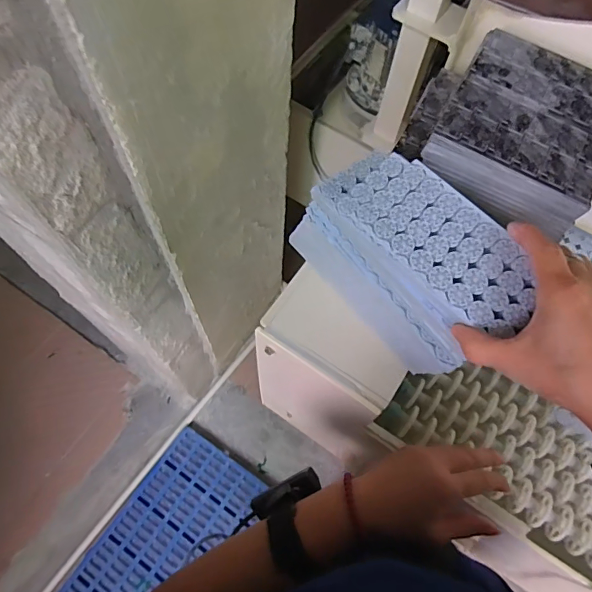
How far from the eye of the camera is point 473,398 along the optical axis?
0.546m

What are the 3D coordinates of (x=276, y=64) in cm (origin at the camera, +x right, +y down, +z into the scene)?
(-2.9, -35.7, 68.0)

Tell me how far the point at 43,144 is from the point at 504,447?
1.943 feet

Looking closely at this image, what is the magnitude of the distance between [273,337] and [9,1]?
34.7 centimetres

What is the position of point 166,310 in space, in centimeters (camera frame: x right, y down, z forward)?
(-25.9, 2.8, 88.3)

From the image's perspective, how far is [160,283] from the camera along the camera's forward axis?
31.02 inches

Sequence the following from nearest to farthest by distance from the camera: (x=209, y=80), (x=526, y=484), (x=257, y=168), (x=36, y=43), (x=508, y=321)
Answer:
(x=508, y=321), (x=36, y=43), (x=526, y=484), (x=209, y=80), (x=257, y=168)

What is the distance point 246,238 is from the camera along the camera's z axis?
3.252 ft

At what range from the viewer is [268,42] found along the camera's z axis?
62.3 cm

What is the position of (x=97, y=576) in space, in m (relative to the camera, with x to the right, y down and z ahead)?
(-0.593, 0.838, 1.320)

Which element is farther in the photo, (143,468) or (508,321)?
(143,468)

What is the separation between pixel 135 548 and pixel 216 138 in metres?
1.244

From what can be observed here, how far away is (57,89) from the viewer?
0.399 metres

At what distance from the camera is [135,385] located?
1.565m

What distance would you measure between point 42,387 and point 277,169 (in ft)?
4.051

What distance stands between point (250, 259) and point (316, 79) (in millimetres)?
524

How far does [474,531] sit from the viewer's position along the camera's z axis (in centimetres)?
38.2

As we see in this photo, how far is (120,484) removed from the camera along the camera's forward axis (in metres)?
1.432

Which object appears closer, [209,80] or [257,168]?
[209,80]

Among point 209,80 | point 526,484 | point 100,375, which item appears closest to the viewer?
point 526,484

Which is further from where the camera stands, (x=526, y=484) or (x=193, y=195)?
(x=193, y=195)

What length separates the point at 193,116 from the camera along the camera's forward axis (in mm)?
578

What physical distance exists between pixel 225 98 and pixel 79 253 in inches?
11.44
